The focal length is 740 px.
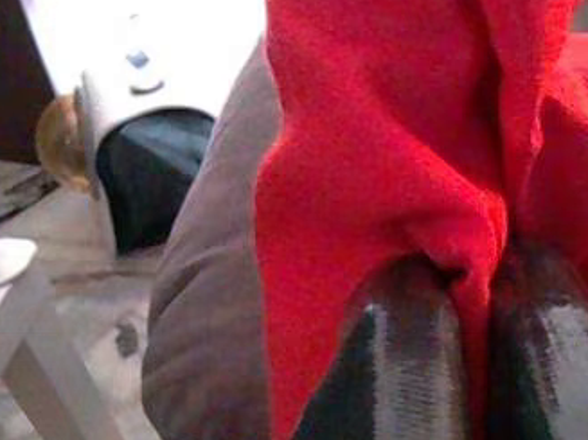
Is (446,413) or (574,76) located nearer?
(446,413)

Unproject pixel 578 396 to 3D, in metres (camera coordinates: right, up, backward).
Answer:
(0.024, -0.015, -0.059)

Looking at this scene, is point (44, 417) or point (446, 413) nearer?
point (446, 413)

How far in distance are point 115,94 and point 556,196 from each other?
92.1cm

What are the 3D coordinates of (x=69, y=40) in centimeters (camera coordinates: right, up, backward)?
(-32.2, 26.3, -112.3)

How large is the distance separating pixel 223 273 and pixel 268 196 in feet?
0.660

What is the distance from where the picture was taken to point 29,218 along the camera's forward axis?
45.40 inches

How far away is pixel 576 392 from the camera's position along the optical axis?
59mm

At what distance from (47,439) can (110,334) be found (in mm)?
243

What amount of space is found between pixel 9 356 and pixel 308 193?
22.62 inches

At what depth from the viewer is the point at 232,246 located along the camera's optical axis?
30.5 cm

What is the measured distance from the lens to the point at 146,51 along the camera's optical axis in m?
1.016

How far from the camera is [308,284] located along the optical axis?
10.2 cm

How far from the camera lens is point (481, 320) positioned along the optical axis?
7.7 cm

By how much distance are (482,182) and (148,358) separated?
0.795ft

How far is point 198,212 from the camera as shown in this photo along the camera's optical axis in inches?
13.20

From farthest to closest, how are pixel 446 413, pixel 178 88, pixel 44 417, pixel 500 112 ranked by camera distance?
pixel 178 88, pixel 44 417, pixel 500 112, pixel 446 413

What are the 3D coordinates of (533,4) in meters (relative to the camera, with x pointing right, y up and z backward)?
(0.026, 0.024, -0.077)

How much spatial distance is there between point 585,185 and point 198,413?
0.219 m

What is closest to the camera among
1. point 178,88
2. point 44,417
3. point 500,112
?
point 500,112

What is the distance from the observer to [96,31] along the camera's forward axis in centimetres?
110.0

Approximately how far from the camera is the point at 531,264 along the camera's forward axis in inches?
3.23

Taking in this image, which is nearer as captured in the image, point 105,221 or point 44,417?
point 44,417
